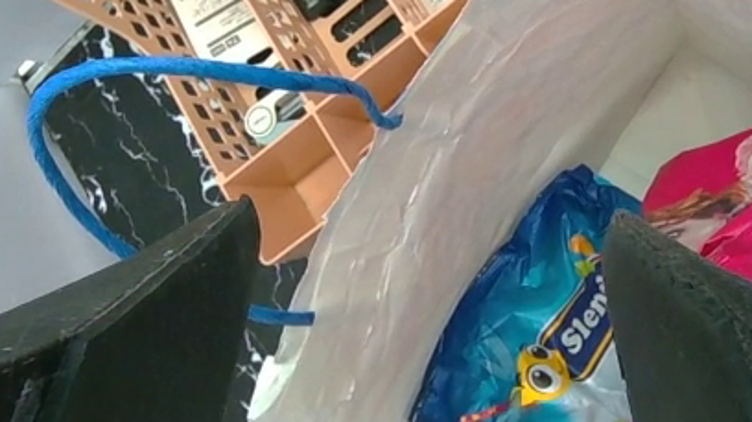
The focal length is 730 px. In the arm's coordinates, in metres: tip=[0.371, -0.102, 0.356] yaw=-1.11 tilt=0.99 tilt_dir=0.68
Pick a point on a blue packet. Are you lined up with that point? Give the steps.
Blue packet: at (524, 365)
Spot straight below the gripper: (589, 202)
Gap right in the picture ≈ -0.037 m
Gap up in the picture ≈ -0.093 m
Picture right, in the arm's axes = (cos(yaw), sin(yaw)) = (cos(-1.11), sin(-1.11)) = (0.445, -0.896)
Picture up, in the arm's axes = (-sin(yaw), cos(yaw)) = (0.896, 0.445)
Move = gap right × picture right + gap up × picture up = -0.037 × (0.445, -0.896) + (-0.093) × (0.896, 0.445) = (-0.100, -0.008) m
Goal = tip + move = (0.371, -0.102) + (-0.100, -0.008) = (0.271, -0.110) m
Distance to move = √((-0.100)² + (-0.008)²) = 0.100 m
Lined up (within 0.02 m)? 0.100 ≥ 0.02, so no
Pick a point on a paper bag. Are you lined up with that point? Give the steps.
Paper bag: at (651, 39)
Spot straight below the gripper: (589, 202)
Gap right in the picture ≈ 0.036 m
Gap up in the picture ≈ 0.087 m
Picture right, in the arm's axes = (cos(yaw), sin(yaw)) = (cos(-1.11), sin(-1.11)) = (0.445, -0.896)
Picture up, in the arm's axes = (-sin(yaw), cos(yaw)) = (0.896, 0.445)
Move = gap right × picture right + gap up × picture up = 0.036 × (0.445, -0.896) + 0.087 × (0.896, 0.445) = (0.094, 0.006) m
Goal = tip + move = (0.371, -0.102) + (0.094, 0.006) = (0.465, -0.096) m
Distance to move = √(0.094² + 0.006²) = 0.094 m
Lined up (within 0.02 m)? 0.094 ≥ 0.02, so no
